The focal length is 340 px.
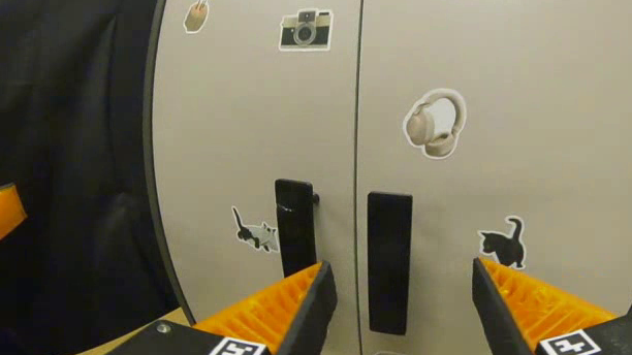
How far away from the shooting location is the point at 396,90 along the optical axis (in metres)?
0.225

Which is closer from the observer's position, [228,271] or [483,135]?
[483,135]

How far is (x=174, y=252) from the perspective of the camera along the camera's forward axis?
39.0 cm

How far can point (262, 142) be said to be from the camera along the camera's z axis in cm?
28.0

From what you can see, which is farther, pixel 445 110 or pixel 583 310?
pixel 445 110

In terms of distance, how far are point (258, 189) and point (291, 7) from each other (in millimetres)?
179

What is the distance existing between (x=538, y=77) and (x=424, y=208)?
13.8 cm

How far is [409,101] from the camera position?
0.223m

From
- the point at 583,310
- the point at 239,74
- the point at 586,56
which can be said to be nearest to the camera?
the point at 583,310

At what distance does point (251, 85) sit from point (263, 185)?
0.320ft

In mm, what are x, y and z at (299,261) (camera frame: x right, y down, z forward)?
(-15, 73, 247)

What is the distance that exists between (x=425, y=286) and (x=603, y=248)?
15.2 cm

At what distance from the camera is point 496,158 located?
0.679 ft

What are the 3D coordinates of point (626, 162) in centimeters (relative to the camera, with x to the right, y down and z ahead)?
(22.3, 0.2, 16.4)

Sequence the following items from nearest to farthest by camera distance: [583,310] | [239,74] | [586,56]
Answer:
[583,310] < [586,56] < [239,74]

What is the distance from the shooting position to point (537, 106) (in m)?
0.185

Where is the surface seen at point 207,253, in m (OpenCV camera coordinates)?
(-0.125, 0.100, 0.354)

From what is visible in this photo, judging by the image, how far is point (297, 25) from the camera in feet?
0.804

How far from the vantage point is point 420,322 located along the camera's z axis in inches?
10.54

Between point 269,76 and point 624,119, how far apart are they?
0.940 ft

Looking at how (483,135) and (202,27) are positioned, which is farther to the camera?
(202,27)

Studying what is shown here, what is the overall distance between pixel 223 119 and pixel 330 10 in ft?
0.471

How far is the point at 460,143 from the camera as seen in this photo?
215mm
